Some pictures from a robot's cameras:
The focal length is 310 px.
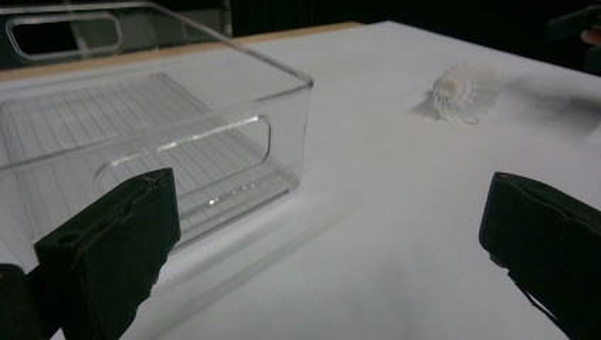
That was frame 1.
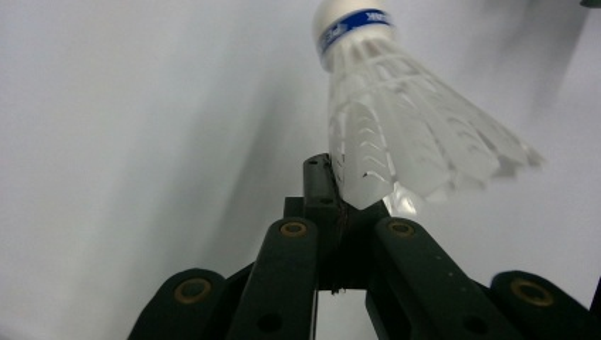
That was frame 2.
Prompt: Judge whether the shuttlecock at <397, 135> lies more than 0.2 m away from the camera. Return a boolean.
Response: False

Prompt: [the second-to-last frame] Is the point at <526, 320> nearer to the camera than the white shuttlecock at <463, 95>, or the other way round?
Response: point at <526, 320>

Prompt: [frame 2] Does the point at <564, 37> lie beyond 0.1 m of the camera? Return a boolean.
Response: True

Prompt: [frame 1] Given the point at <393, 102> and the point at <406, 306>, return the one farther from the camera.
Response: point at <393, 102>

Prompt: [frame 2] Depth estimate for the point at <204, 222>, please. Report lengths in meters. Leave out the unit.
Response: 0.199

